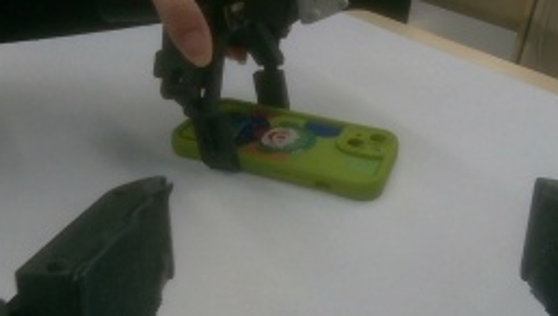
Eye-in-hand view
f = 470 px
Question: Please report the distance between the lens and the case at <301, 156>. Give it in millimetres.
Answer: About 307 millimetres

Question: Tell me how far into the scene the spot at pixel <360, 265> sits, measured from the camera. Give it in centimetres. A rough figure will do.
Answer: About 24 centimetres

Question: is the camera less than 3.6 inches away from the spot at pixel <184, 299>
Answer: No

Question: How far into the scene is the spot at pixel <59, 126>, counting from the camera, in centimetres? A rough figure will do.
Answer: About 36 centimetres

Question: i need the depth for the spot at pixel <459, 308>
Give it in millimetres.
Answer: About 219 millimetres

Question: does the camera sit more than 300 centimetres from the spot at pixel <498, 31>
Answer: No

